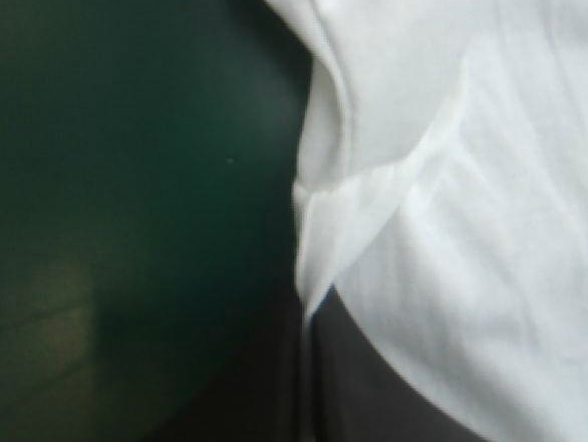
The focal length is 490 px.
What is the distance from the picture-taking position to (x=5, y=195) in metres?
0.12

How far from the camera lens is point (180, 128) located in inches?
4.70

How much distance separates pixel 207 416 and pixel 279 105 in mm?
75

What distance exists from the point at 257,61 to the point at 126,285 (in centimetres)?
6.3

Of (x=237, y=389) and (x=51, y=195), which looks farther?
(x=51, y=195)

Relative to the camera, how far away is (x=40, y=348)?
124 mm

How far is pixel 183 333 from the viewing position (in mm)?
125

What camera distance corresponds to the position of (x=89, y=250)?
0.400 feet

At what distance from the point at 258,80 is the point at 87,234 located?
0.06 m

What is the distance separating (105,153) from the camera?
120 mm

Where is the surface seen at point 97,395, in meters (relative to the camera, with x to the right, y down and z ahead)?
(-0.048, 0.042, 0.126)

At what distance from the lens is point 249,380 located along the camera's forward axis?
0.08m

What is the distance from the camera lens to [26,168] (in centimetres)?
11.9

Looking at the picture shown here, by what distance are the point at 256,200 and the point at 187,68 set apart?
0.118ft

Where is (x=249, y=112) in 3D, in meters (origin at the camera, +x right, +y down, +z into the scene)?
(-0.011, -0.027, 0.120)

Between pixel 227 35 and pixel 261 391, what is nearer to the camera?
pixel 261 391

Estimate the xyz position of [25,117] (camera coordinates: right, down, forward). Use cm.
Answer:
(-6.3, -2.5, 11.8)

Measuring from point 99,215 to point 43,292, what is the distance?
2.3 centimetres

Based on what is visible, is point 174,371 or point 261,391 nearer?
point 261,391

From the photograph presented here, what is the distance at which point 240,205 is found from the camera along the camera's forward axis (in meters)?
0.12

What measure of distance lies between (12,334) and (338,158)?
0.09 metres
